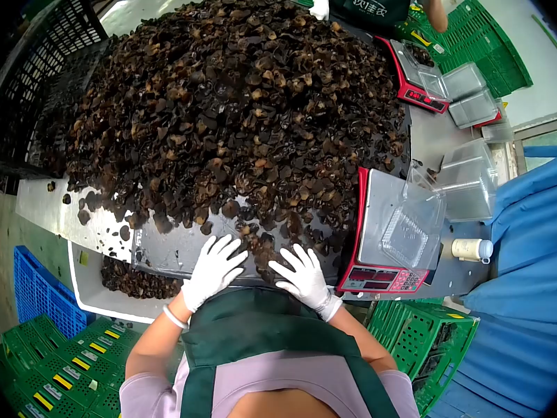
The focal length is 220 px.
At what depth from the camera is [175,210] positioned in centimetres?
46.0

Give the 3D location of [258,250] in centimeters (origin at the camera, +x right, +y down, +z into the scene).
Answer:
(-4.8, 9.6, 49.3)

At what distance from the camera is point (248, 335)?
0.23 m

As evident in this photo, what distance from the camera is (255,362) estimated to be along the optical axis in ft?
0.64

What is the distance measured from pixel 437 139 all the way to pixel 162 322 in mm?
1153

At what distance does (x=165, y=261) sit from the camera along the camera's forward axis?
1.526 ft

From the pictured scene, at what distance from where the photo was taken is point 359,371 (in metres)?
0.19

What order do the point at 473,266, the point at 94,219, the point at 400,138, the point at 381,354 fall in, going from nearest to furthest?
the point at 381,354
the point at 94,219
the point at 400,138
the point at 473,266

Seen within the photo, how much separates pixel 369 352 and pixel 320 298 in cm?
16.8

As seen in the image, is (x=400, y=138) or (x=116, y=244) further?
(x=400, y=138)

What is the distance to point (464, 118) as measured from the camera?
67.9cm

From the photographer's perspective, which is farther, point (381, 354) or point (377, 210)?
point (377, 210)

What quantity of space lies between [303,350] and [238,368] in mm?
80

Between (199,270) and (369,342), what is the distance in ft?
1.33

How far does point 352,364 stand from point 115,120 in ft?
2.12

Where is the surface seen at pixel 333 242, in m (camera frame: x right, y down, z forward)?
(0.141, 0.086, 0.535)

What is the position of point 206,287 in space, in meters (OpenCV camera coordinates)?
(-0.155, 0.168, 0.420)

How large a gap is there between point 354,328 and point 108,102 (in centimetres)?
78.6

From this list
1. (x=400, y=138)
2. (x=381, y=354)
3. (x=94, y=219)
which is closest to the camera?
(x=381, y=354)

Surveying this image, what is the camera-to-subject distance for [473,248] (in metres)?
0.54

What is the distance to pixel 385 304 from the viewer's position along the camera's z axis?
75.6 centimetres

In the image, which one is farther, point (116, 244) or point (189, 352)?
point (116, 244)

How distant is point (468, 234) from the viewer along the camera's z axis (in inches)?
27.52
